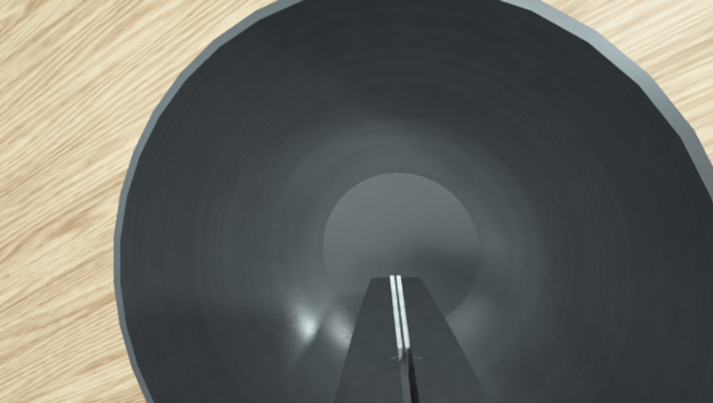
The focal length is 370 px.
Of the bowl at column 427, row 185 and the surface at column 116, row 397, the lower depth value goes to the bowl at column 427, row 185.
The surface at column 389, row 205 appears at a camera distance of 17.2 centimetres.
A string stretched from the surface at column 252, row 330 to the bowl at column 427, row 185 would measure 10.3 centimetres.
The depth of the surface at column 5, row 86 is 23.3 centimetres.
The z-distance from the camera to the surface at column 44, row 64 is 22.3 centimetres.
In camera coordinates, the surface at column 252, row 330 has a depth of 16.8 centimetres.
